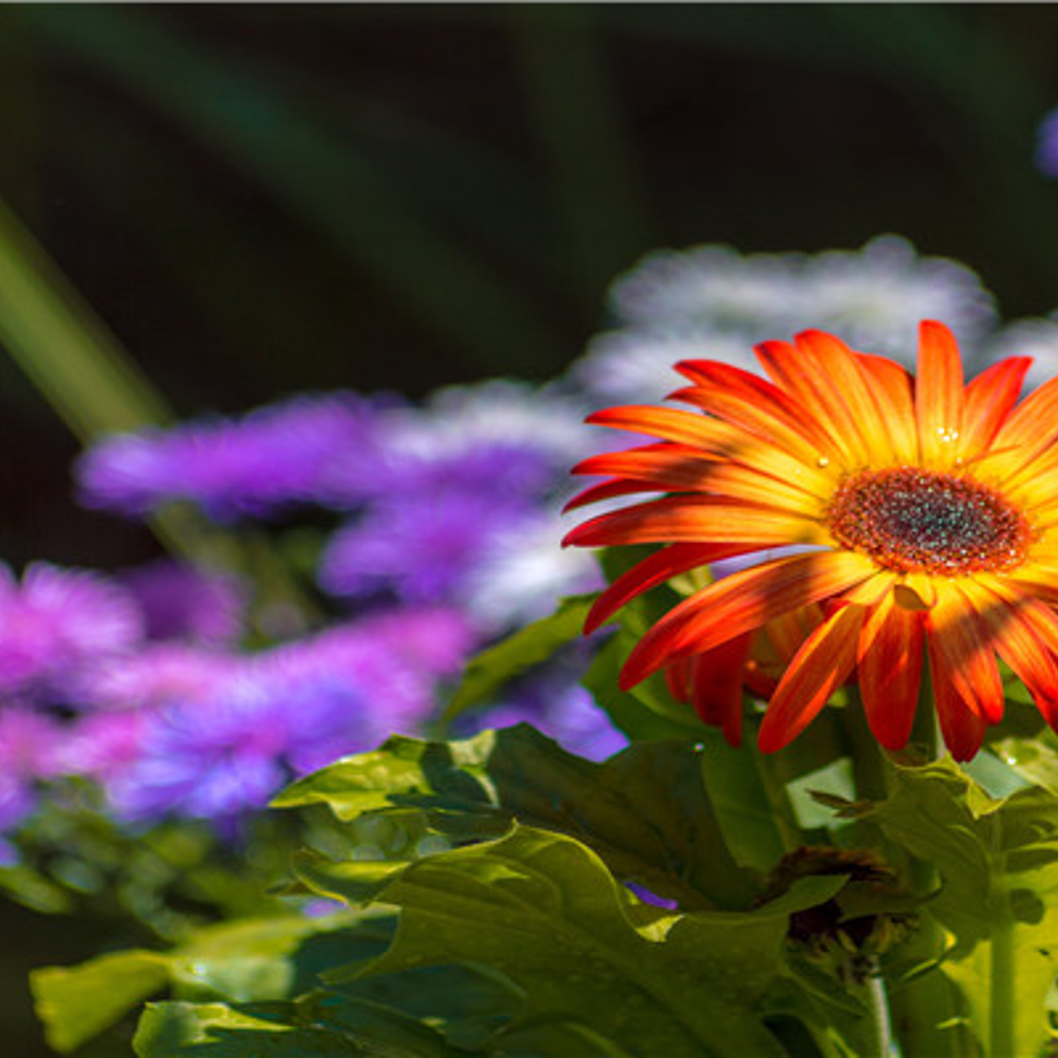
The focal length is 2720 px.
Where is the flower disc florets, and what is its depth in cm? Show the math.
Position in the image: (927, 522)
Opposite edges: (829, 506), (1030, 540)
Apparent size = sqrt((1030 - 829)^2 + (540 - 506)^2) = 204 px
True size ≈ 2.5 cm
Distance = focal length * true size / apparent size = 2720 * 2.5 / 204 = 33.3 cm
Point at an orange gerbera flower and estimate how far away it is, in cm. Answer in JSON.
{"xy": [911, 540], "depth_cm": 32.8}
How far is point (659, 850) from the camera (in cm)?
35.8
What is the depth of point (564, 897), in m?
0.33
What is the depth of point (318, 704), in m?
0.49
